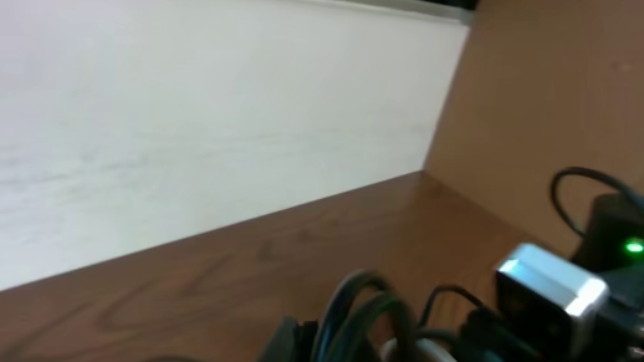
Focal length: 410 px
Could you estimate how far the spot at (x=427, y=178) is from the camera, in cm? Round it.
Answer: 102
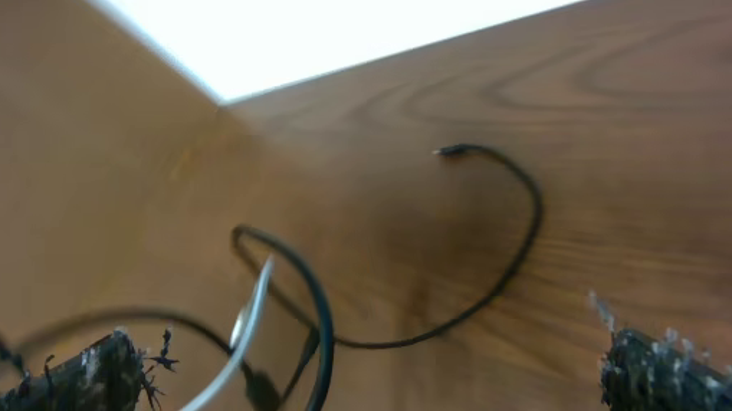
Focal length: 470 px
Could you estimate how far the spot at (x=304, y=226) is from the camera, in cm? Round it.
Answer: 54
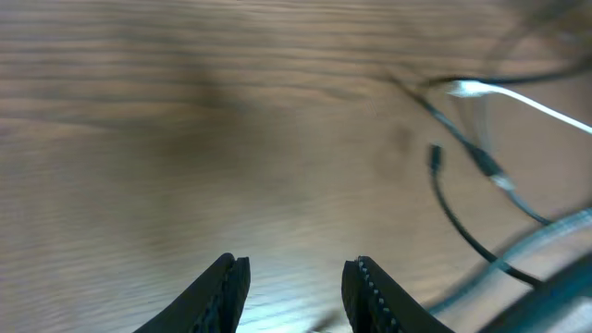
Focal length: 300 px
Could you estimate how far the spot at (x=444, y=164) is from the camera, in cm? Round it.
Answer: 27
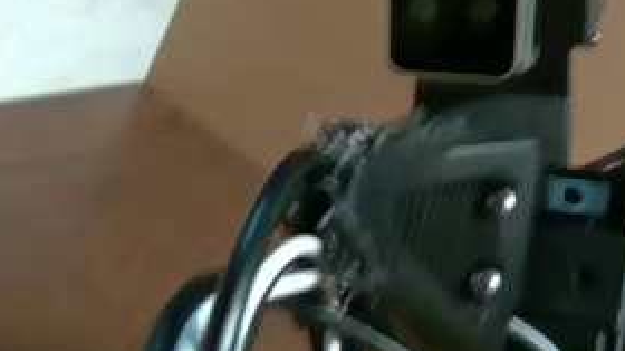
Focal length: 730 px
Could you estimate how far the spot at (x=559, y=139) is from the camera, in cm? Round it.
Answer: 20
